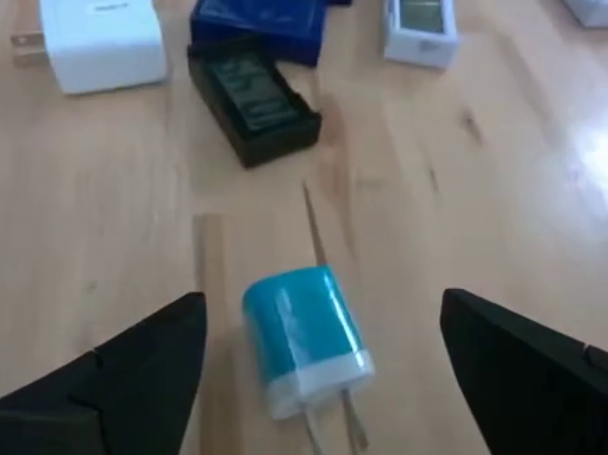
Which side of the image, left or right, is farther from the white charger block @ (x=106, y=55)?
right
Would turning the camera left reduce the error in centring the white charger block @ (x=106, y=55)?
yes
